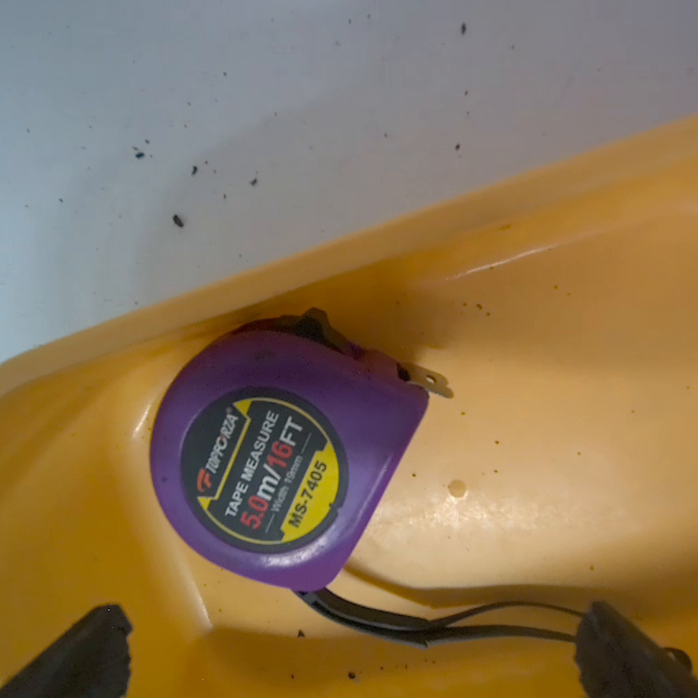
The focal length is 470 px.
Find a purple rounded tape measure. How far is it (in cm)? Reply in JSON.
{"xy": [289, 413], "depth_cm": 12.1}
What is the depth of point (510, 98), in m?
0.13
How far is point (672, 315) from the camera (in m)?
0.14
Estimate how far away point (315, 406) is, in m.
0.12
